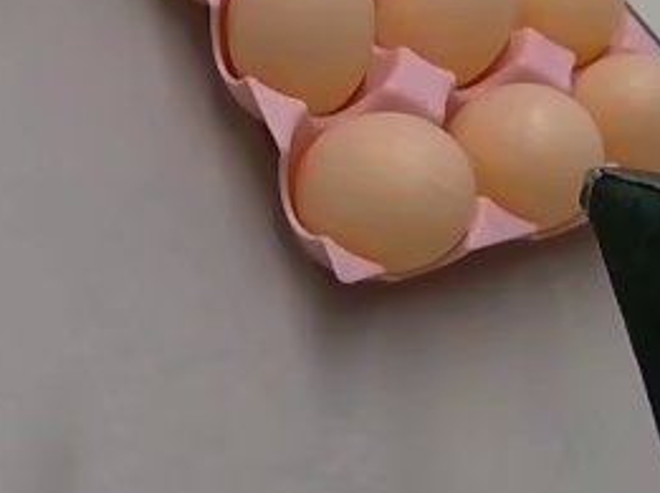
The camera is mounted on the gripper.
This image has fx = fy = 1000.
how far and which way, in camera directions (left/right, up/down, forward/back), is the egg carton at 403,82 from the smooth tan-orange oval egg at 385,188?
Right: 11 millimeters, up: 25 millimeters, forward: 34 millimeters.
At a 55 millimeters opening, is the smooth tan-orange oval egg too wide for the gripper fingers? Yes or no?
No.
